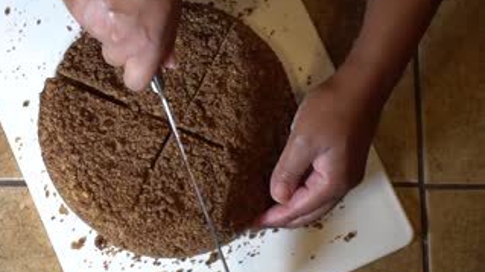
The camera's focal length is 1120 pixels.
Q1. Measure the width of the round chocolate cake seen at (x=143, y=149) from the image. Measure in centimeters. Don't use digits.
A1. twenty-two centimetres

